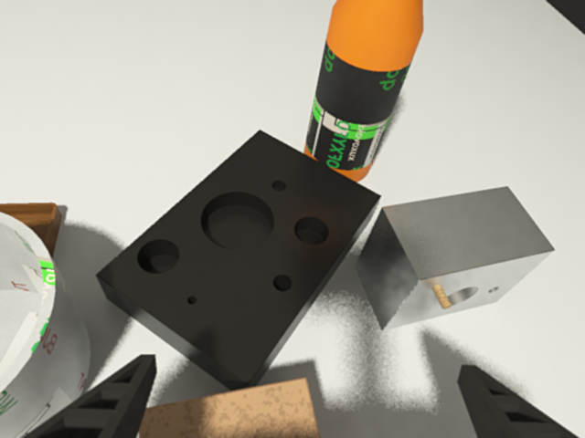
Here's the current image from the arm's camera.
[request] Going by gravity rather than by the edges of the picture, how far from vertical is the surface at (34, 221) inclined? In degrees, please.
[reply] 90
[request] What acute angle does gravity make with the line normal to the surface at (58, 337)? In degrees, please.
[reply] 89
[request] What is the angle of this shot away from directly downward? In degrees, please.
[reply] 38
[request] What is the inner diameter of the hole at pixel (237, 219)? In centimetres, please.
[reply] 4
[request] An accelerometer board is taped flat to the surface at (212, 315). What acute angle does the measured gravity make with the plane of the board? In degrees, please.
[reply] 90
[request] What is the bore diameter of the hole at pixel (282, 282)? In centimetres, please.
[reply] 1
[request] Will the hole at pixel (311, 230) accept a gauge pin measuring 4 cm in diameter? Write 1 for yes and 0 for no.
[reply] 0
